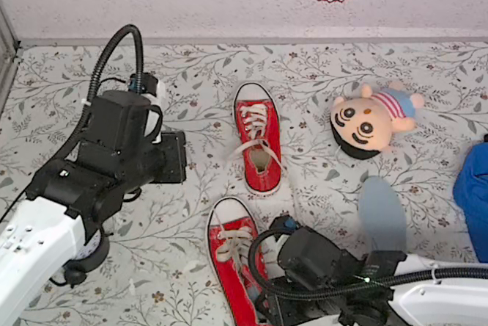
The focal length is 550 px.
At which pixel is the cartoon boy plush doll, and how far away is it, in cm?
(363, 124), 99.0 cm
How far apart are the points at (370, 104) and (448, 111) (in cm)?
21.3
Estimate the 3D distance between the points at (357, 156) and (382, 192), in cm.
7.9
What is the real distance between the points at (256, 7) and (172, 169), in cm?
59.4
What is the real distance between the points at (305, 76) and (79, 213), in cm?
72.1
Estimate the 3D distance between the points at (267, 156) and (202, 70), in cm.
29.9
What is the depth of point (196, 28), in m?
1.261
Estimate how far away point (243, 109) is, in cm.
106.1
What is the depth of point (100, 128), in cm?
60.1
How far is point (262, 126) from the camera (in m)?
1.046
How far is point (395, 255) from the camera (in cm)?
63.0
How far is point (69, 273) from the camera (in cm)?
88.9
